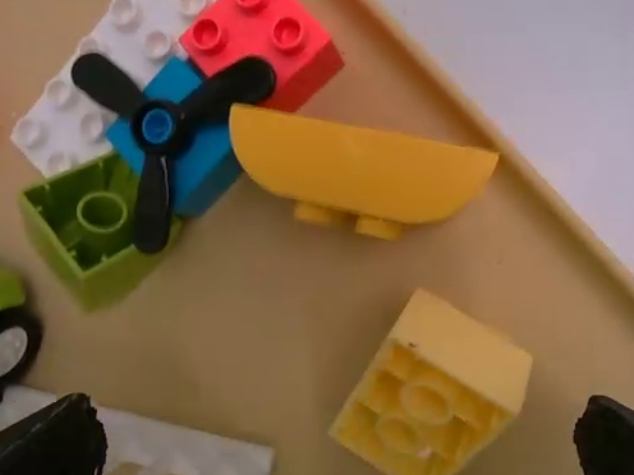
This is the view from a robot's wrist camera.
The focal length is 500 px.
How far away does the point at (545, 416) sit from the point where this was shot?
14 centimetres.
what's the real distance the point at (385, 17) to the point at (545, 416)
12 centimetres.
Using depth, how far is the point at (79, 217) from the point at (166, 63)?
5 centimetres.
